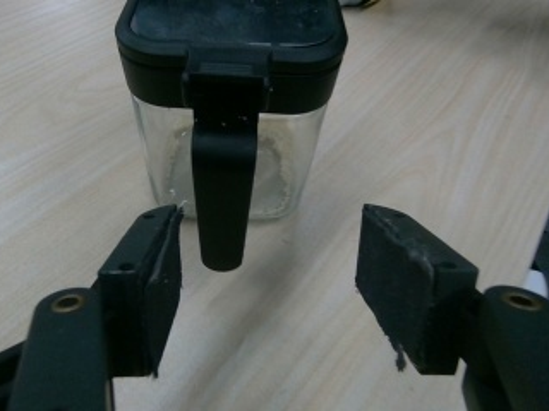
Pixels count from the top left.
Query: The surface at [512, 209] vs the black handle at [223, 197]: how much deeper into the scene is the first in centimeters? Tell me briefly.
Result: Looks like 10.8 cm.
Query: How much more distant from the viewpoint is the surface at [88, 77] than the surface at [246, 307] in centimeters? Tell me briefly.
Result: 8.1 cm behind.
Query: From the camera, how far is the surface at [349, 333] in centimeters? Tell me briefly.
Result: The camera is 15.2 cm from the surface at [349, 333].
Query: Need depth of the surface at [217, 182] from the camera. Report lengths in centimeters. Tell me briefly.
Result: Depth: 9.1 cm.
Query: Which one is less deep in the scene, the surface at [165, 41] or the surface at [126, 338]? Tell me briefly.
Result: The surface at [126, 338] is closer.
Query: From the surface at [512, 209], how far is the black handle at [223, 197] in centimeters? Tell me briefly.
Result: approx 17.3 cm
